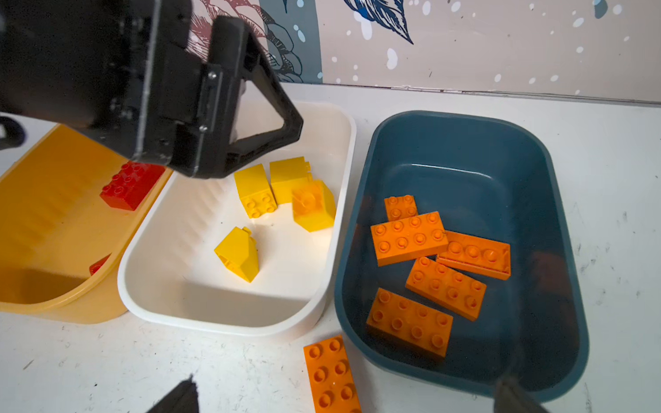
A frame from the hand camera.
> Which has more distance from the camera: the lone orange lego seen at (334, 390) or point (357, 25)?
point (357, 25)
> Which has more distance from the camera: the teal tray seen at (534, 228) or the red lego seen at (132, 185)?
red lego
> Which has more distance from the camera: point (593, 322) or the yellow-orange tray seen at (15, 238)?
yellow-orange tray seen at (15, 238)
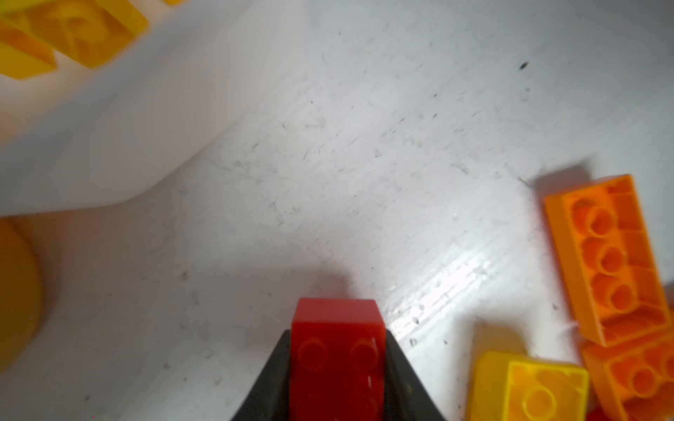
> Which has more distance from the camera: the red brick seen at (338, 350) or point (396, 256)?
point (396, 256)
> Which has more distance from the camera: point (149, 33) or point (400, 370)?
point (149, 33)
